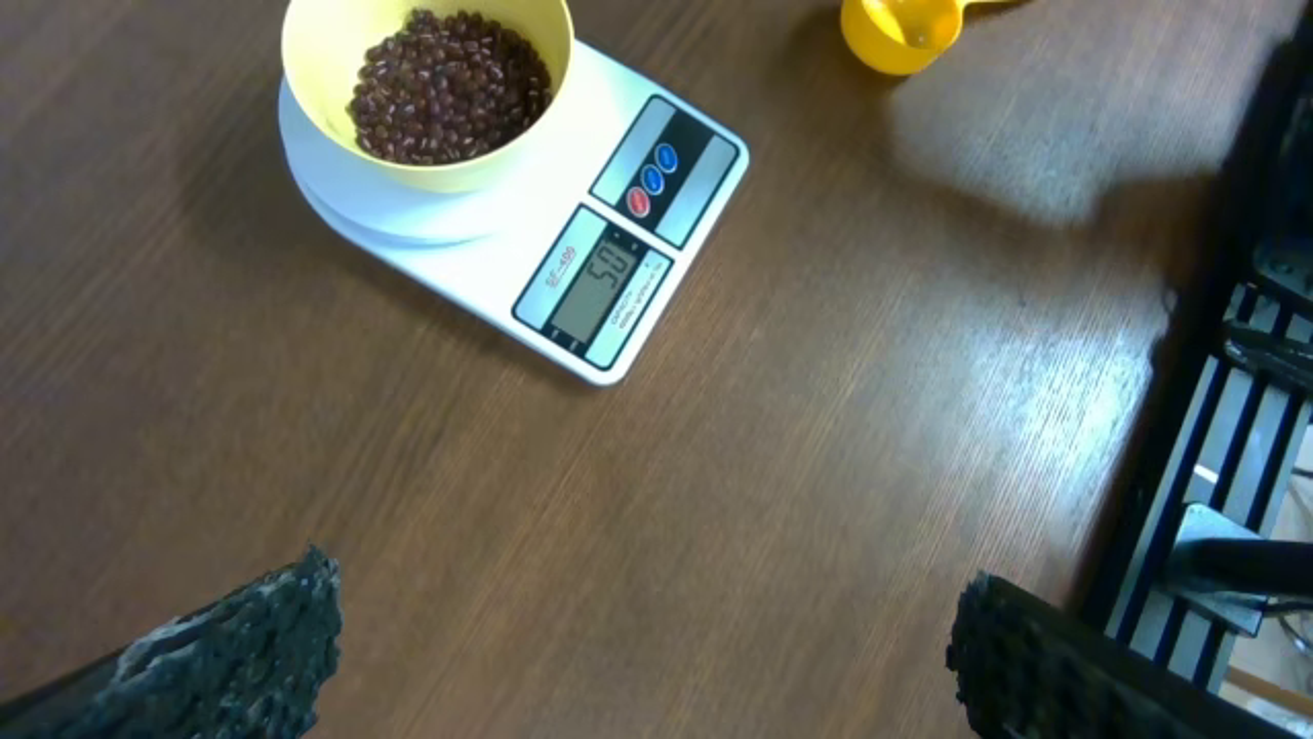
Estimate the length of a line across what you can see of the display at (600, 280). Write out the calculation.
Physical size ≈ 5.2 cm
Edge pixels: (567, 334), (621, 247)
Size in pixels = √((621 - 567)² + (334 - 247)²) = 102 px
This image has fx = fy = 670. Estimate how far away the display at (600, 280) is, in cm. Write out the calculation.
Distance = focal length × physical size / size in pixels = 670 × 5.2 / 102 = 34.2 cm
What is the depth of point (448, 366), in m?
0.334
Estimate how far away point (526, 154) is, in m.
0.299
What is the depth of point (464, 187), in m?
0.296
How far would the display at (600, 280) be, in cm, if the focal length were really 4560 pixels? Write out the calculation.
Distance = focal length × physical size / size in pixels = 4560 × 5.2 / 102 = 232.5 cm
